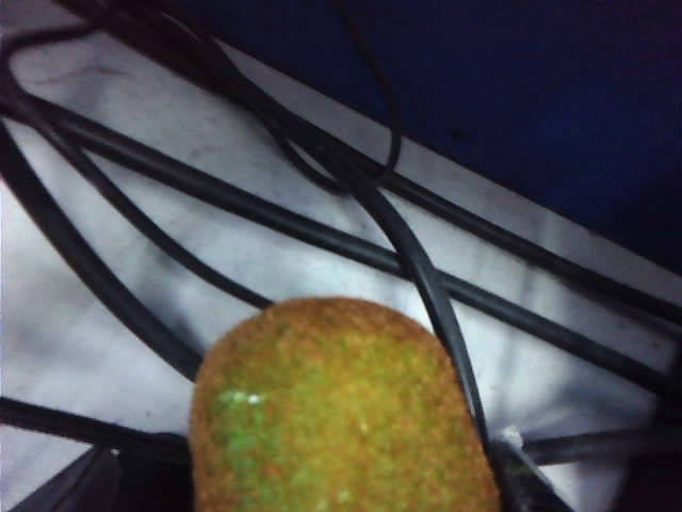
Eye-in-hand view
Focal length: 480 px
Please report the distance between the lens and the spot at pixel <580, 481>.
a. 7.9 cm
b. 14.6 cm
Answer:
b. 14.6 cm
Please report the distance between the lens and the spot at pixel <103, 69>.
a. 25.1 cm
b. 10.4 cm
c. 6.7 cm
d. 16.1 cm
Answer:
d. 16.1 cm
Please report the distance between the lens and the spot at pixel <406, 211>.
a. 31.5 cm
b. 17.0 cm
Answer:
b. 17.0 cm
